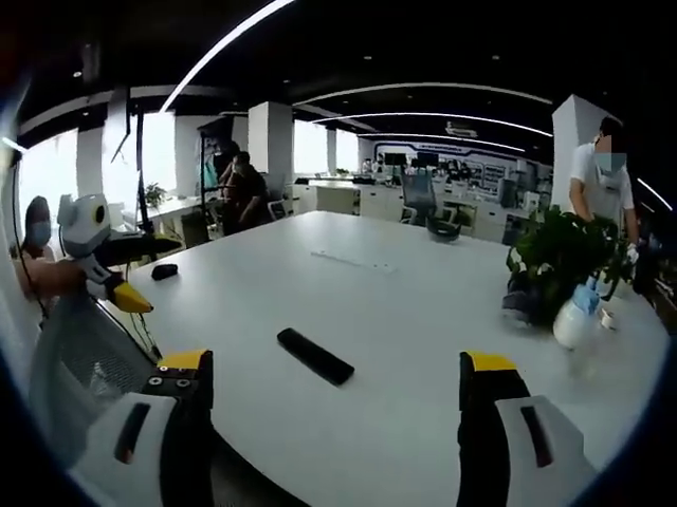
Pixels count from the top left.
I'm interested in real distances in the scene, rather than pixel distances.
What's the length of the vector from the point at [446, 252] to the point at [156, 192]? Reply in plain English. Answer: The distance from the point at [446, 252] to the point at [156, 192] is 3401 millimeters.
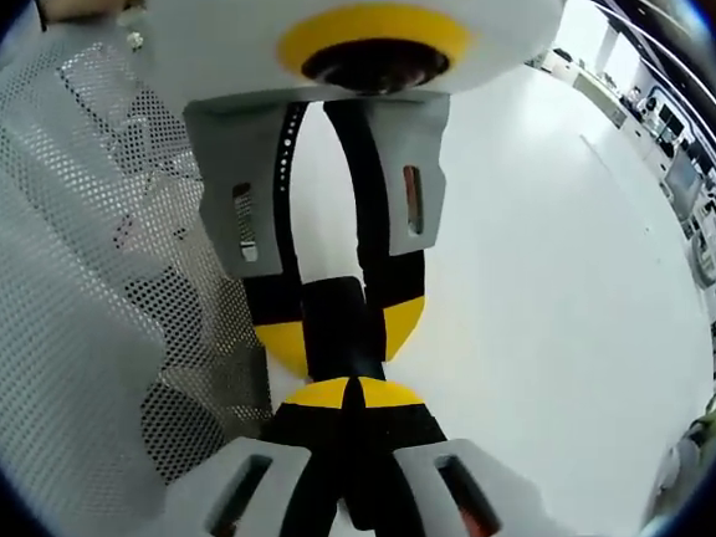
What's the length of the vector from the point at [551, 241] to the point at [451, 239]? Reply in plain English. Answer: The distance from the point at [551, 241] to the point at [451, 239] is 111 millimeters.
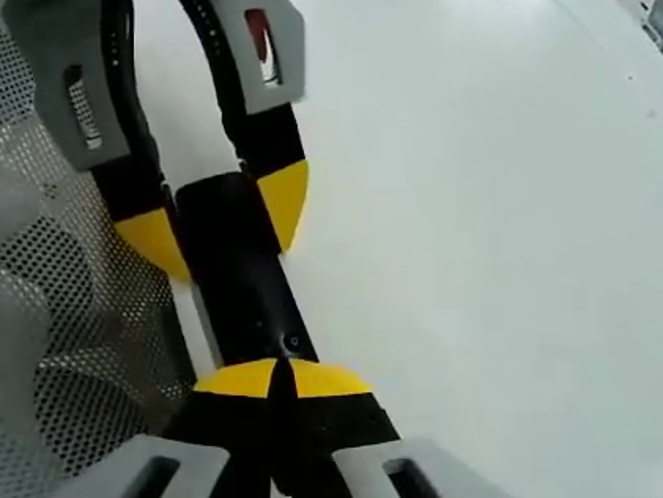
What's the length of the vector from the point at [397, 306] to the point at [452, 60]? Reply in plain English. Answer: The distance from the point at [397, 306] to the point at [452, 60] is 190 millimeters.
